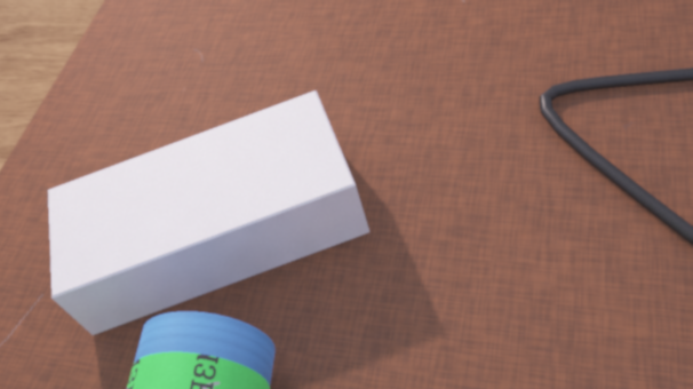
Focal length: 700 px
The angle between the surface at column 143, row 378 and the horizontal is 25 deg.
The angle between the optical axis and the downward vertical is 39 deg.
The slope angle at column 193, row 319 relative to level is 10 deg.
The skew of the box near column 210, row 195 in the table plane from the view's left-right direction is 17 deg.
